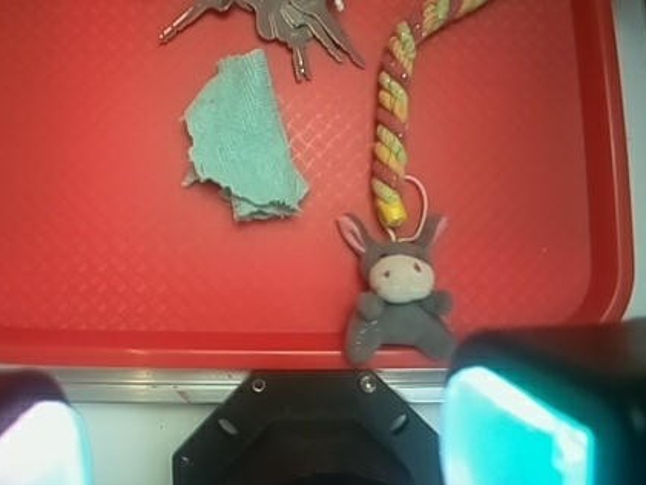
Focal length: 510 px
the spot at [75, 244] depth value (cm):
27
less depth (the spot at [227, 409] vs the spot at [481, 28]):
spot at [227, 409]
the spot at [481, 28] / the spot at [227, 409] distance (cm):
27
